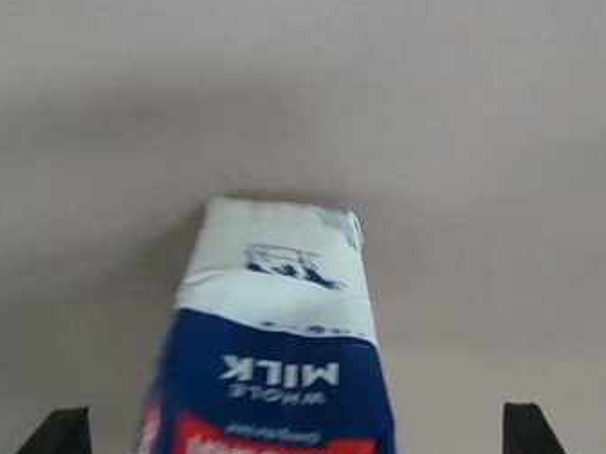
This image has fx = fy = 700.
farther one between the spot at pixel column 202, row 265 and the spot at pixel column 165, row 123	the spot at pixel column 165, row 123
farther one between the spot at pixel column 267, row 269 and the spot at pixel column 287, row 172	the spot at pixel column 287, row 172
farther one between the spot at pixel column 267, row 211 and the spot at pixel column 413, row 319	the spot at pixel column 413, row 319
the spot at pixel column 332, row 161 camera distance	33cm
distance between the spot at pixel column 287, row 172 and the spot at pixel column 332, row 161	2cm
